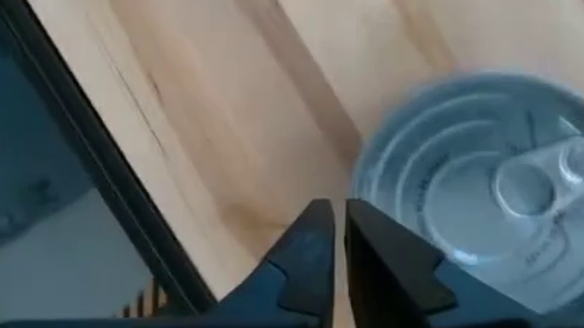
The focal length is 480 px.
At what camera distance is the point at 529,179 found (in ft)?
0.47

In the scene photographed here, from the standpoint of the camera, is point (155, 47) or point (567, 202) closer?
point (567, 202)

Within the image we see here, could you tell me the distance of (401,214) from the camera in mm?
157

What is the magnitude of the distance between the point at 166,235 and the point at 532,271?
0.15 m

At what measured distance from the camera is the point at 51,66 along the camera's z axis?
211mm

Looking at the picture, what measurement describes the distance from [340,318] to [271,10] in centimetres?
13.2

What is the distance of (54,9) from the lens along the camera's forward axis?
0.20 metres

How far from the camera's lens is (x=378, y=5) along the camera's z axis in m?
0.17

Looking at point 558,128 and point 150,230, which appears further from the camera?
point 150,230

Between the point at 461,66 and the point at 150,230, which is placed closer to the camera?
the point at 461,66

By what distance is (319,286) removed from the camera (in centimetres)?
6.7

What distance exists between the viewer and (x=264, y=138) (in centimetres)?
19.5

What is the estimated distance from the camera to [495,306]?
62mm

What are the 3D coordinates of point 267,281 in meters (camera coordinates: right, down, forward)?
(-0.003, 0.017, 0.068)

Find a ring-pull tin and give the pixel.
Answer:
(498, 189)

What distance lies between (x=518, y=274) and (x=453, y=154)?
4.4cm

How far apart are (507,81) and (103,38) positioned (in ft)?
0.53

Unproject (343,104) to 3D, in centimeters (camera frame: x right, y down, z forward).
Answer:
(2.0, -2.3, 18.3)
